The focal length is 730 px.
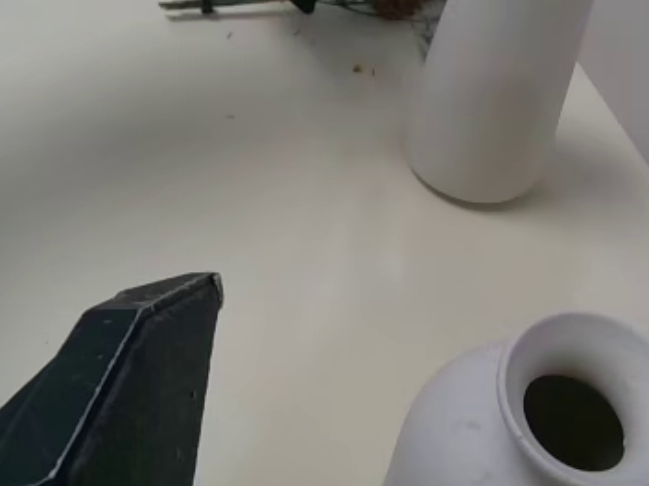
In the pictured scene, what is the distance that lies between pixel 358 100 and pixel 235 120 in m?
0.077

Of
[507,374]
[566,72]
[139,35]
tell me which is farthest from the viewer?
[139,35]

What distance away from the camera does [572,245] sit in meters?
0.390

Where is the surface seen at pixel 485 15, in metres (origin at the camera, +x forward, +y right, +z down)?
(0.306, 0.069, -0.098)

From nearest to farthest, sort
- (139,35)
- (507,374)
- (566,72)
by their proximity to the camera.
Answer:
(507,374)
(566,72)
(139,35)

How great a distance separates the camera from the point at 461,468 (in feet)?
0.611

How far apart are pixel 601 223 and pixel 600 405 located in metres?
0.241

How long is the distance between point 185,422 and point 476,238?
0.315 m

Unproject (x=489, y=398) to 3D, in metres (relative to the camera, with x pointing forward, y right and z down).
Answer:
(0.188, 0.043, 0.041)

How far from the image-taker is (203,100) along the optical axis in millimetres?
426

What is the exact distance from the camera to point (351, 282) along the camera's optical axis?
1.186 feet

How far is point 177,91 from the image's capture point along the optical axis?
428mm

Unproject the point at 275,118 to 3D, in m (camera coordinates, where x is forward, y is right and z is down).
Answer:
(0.424, -0.028, -0.072)

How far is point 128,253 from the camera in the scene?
0.356m

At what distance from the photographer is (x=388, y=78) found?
458mm

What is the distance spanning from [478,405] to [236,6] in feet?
1.204

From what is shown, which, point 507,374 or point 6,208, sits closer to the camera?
point 507,374

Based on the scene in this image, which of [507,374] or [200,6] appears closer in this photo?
[507,374]

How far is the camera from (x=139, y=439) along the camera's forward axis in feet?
0.238

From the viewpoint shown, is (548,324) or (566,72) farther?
(566,72)

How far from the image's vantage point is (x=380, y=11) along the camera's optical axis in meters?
0.482

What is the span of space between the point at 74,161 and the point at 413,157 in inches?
6.95

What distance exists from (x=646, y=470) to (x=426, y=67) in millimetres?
243
